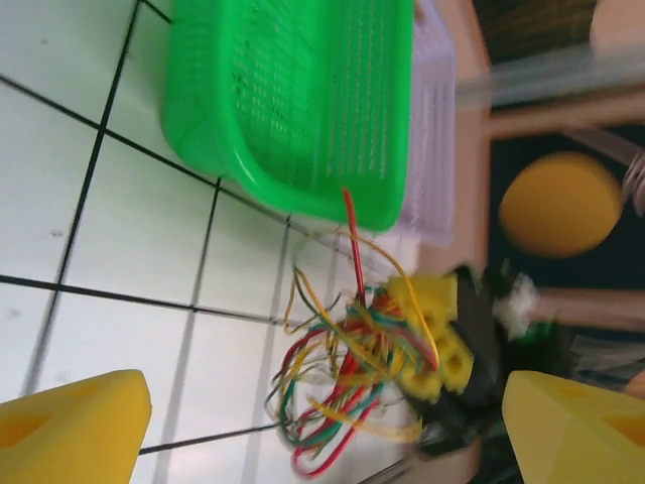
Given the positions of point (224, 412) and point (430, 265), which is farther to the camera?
point (430, 265)

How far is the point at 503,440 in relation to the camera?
21.3 centimetres

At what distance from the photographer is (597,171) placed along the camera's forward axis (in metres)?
0.681

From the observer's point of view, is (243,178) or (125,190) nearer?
(243,178)

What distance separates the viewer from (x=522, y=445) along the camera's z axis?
87 mm

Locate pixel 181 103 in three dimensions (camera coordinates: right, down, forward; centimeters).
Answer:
(-9.1, -9.2, 25.9)

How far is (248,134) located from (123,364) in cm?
21.0

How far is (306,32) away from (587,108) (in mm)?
572

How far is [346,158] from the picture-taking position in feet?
1.422

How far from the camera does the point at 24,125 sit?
8.36 inches

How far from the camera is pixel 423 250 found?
78.7cm

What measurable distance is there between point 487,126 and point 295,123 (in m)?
0.543

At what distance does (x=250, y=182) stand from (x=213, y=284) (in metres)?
0.131

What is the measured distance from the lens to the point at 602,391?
0.078 m

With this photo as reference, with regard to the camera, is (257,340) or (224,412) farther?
(257,340)

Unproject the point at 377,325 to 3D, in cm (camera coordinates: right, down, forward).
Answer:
(3.0, 4.2, 20.9)

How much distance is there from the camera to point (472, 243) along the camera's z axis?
756 mm

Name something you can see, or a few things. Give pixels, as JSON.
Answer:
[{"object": "cables", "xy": [343, 374]}]
